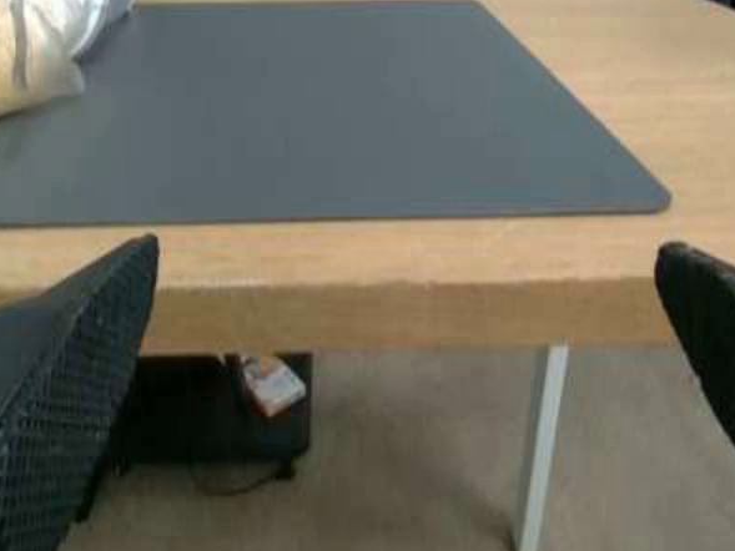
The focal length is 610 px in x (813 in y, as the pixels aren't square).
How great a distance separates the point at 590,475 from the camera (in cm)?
119.0

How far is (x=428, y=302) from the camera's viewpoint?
19.6 centimetres

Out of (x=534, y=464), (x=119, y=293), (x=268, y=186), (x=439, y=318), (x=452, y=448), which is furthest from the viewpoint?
(x=452, y=448)

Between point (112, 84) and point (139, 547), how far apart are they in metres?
0.859

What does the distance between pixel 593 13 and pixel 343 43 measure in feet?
0.731

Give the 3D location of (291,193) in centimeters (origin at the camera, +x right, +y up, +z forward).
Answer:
(-3.0, 2.4, 23.9)

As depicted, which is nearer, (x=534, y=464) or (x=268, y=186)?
(x=268, y=186)

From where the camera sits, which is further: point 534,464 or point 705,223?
point 534,464

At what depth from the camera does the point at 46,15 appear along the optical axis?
0.312 m

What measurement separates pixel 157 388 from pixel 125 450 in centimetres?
12.3

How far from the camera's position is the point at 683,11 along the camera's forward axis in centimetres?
53.0

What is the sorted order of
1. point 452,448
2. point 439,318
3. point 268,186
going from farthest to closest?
1. point 452,448
2. point 268,186
3. point 439,318

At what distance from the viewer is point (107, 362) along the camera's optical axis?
0.311 feet

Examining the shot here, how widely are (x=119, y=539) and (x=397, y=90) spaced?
3.138 ft

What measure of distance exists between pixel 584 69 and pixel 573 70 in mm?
10

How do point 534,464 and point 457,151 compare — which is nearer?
point 457,151

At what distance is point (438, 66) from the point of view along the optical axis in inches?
14.82

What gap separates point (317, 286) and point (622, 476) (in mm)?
1147

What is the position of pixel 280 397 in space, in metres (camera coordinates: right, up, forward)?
(-0.171, -0.177, 1.204)

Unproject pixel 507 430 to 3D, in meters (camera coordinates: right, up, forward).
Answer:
(0.291, -0.241, 1.294)

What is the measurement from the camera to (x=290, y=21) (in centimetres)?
49.4

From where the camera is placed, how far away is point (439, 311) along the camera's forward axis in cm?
19.7

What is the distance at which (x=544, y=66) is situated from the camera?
1.242 ft
